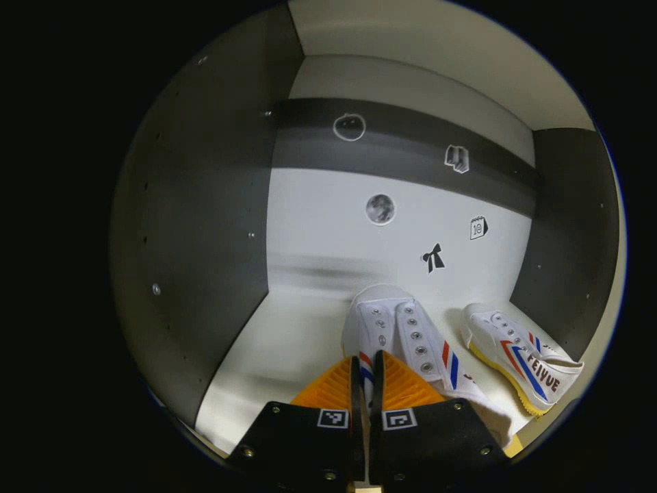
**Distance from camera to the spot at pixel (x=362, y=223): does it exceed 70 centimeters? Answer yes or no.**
No.

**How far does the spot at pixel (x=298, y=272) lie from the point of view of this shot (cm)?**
30.5 centimeters.

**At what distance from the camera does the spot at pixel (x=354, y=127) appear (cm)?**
24.0 centimeters.

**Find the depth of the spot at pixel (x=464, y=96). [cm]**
21.4 centimeters.

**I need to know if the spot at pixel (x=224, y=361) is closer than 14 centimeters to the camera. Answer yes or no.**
No.

